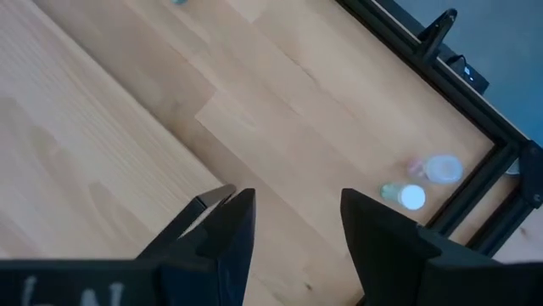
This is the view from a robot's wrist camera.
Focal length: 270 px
Would you say the black frame rail is left or right of the gripper? Right for the black frame rail.
how much distance between gripper fingers and the white cap seen at 411,195
Report lengths in mm. 230 mm.
What's the approach-axis offset to the black frame rail from the fingertips? Report lengths in mm. Estimated 269 mm.
